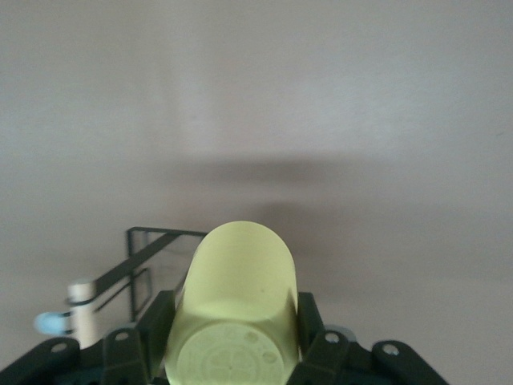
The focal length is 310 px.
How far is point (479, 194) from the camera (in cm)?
32.7
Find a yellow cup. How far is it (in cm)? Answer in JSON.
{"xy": [234, 333], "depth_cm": 11.6}
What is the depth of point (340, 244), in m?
0.363
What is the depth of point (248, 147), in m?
0.361
